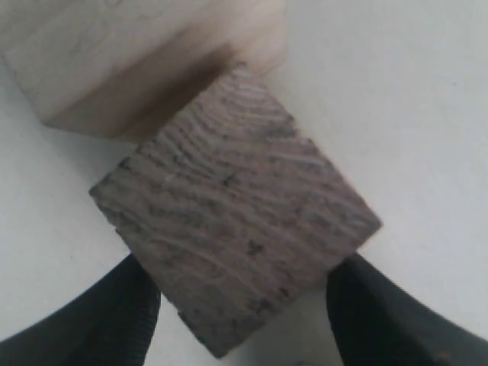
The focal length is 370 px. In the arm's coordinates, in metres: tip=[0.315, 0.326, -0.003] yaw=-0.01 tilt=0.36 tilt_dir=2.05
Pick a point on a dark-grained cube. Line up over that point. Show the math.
Dark-grained cube: at (237, 221)
Going straight down, the gripper lands at: (241, 268)
Offset right in the picture ≈ 0.005 m
Offset up in the picture ≈ 0.021 m
Picture right, in the arm's axes = (cos(yaw), sin(yaw)) = (cos(-0.01), sin(-0.01)) = (1.000, -0.010)
Picture up, in the arm's axes = (-sin(yaw), cos(yaw)) = (0.010, 1.000)
Move = offset right * picture right + offset up * picture up = 0.005 * (1.000, -0.010) + 0.021 * (0.010, 1.000) = (0.005, 0.021) m
New position = tip + move = (0.315, 0.326) + (0.005, 0.021) = (0.320, 0.347) m
Distance to move = sqrt(0.005^2 + 0.021^2) = 0.022 m
Lined up to begin with (within 0.02 m)? 0.022 >= 0.02, so no
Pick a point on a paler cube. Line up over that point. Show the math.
Paler cube: at (130, 53)
Going straight down, the gripper lands at: (241, 268)
Offset right in the picture ≈ -0.017 m
Offset up in the picture ≈ 0.056 m
Picture right, in the arm's axes = (cos(yaw), sin(yaw)) = (cos(-0.01), sin(-0.01)) = (1.000, -0.010)
Picture up, in the arm's axes = (-sin(yaw), cos(yaw)) = (0.010, 1.000)
Move = offset right * picture right + offset up * picture up = -0.017 * (1.000, -0.010) + 0.056 * (0.010, 1.000) = (-0.016, 0.056) m
New position = tip + move = (0.315, 0.326) + (-0.016, 0.056) = (0.299, 0.382) m
Distance to move = sqrt((-0.016)^2 + 0.056^2) = 0.058 m
Lined up to begin with (within 0.02 m)? 0.058 >= 0.02, so no
